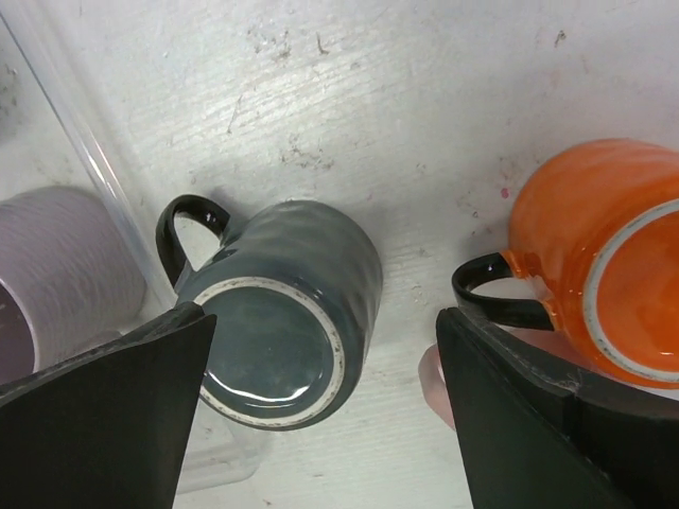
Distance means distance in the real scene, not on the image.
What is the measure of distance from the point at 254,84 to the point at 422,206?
0.109 metres

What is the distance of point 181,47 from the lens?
9.33 inches

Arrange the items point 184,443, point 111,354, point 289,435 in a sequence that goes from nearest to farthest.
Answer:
1. point 111,354
2. point 184,443
3. point 289,435

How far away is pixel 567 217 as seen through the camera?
0.581 ft

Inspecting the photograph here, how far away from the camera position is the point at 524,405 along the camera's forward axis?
8.5 cm

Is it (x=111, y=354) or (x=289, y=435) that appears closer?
(x=111, y=354)

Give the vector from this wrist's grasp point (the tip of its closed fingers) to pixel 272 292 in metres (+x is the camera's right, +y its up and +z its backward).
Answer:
(-0.020, 0.003, -0.028)

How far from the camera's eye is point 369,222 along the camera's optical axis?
0.831 ft

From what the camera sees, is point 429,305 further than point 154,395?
Yes

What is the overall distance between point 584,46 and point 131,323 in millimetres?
299

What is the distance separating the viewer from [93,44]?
243 mm

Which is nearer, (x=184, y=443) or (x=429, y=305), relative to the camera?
(x=184, y=443)

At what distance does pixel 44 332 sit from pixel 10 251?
0.131 ft

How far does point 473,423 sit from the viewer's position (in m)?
0.114

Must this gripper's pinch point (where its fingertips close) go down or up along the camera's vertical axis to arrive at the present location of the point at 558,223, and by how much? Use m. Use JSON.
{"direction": "up", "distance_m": 0.030}

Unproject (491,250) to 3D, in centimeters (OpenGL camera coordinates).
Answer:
(8.2, 0.2, -24.9)

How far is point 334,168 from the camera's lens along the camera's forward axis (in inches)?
9.69

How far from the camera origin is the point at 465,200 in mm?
242

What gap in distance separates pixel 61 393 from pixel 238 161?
0.194 m

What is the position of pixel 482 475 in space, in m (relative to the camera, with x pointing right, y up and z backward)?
(0.033, -0.052, -0.108)

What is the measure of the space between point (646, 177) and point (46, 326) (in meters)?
0.252

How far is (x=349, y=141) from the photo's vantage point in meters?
0.241

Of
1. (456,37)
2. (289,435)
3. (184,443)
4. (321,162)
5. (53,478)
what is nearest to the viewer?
(53,478)

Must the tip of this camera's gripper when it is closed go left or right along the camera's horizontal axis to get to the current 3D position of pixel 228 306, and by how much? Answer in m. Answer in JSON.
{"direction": "left", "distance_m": 0.038}

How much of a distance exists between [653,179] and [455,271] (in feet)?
0.325

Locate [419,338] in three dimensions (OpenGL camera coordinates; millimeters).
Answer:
(47, -50, -272)

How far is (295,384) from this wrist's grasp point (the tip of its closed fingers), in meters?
0.057
